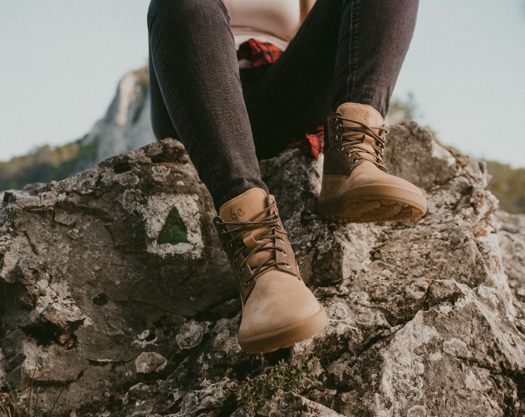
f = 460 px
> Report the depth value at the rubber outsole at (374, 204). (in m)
approximately 0.597 m
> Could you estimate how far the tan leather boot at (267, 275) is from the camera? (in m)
approximately 0.562 m
